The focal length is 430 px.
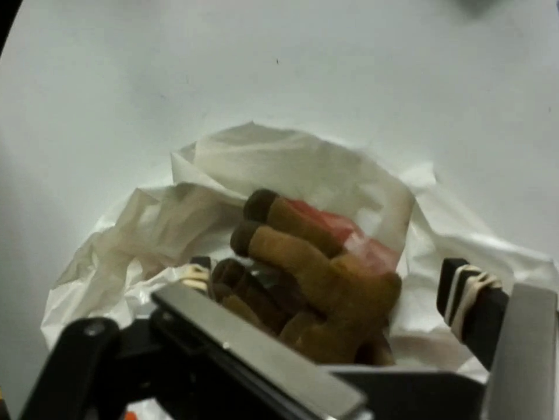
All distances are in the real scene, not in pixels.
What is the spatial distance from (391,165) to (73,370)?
263mm

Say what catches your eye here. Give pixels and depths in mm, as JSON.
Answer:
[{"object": "toy", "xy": [354, 297], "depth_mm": 270}]

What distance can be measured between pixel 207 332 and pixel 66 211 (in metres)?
0.357

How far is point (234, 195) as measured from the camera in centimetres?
32.0

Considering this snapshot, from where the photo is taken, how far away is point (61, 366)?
8.6 centimetres

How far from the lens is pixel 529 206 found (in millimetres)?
291

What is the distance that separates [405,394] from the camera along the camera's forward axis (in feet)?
0.292

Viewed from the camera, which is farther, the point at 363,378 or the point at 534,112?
the point at 534,112

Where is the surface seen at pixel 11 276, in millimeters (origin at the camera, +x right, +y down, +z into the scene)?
(-286, 71, 436)

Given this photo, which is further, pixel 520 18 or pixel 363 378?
pixel 520 18

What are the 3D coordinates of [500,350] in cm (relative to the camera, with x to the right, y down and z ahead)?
(4.8, 3.1, 9.8)

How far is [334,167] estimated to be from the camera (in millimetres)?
303

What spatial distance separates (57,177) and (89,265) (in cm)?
10.4

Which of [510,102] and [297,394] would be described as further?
[510,102]

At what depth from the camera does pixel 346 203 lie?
0.304 meters

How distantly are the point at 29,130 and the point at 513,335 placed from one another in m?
0.422

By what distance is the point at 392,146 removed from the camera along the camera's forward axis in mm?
307

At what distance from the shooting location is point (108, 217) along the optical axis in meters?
0.348
